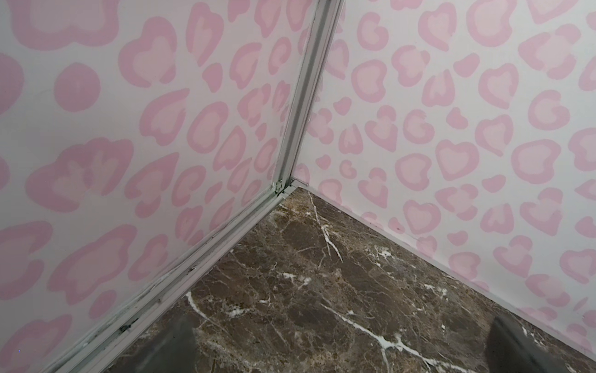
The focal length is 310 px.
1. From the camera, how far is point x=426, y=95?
0.494 metres
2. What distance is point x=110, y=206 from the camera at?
0.354 metres
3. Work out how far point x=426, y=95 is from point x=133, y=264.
0.489 metres
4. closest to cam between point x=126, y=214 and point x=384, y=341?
Point x=126, y=214
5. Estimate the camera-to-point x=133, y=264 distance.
0.430 metres
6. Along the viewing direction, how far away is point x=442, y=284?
0.546 metres
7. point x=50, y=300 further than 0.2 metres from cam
Yes
